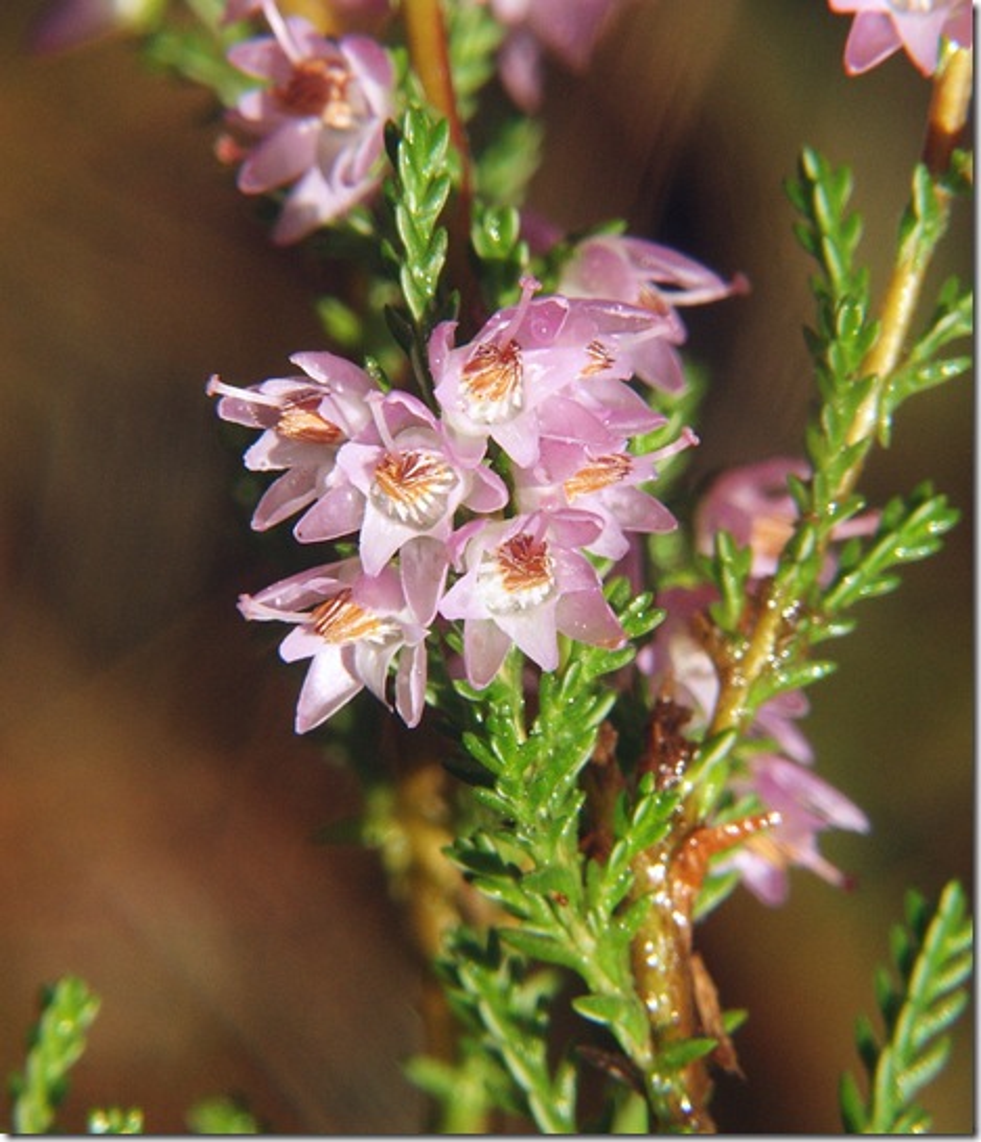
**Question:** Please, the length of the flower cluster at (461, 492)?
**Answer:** 11 millimeters.

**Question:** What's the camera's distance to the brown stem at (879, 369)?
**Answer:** 45 millimeters.

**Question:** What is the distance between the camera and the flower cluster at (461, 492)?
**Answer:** 39 millimeters.

